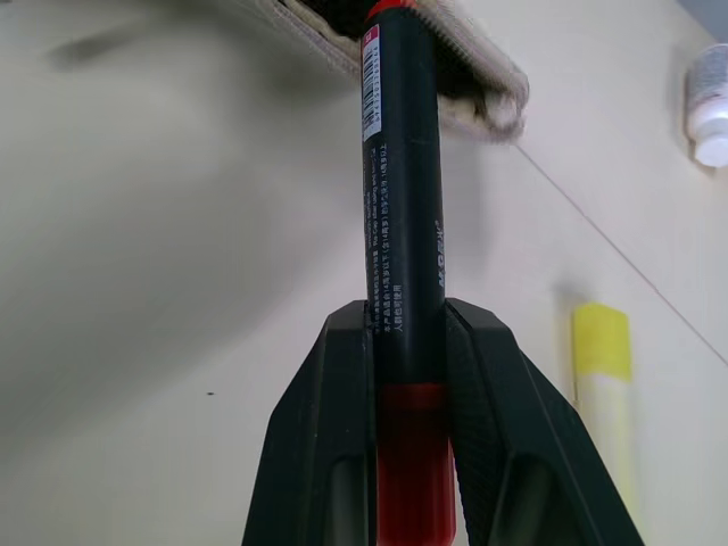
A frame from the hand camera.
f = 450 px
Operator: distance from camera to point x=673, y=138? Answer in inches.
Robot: 14.3 inches.
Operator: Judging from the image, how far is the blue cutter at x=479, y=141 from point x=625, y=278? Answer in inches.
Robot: I can't see the blue cutter here.
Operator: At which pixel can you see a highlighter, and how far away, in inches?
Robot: x=604, y=397, 8.4 inches
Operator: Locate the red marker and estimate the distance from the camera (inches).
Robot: x=399, y=226, 3.6 inches
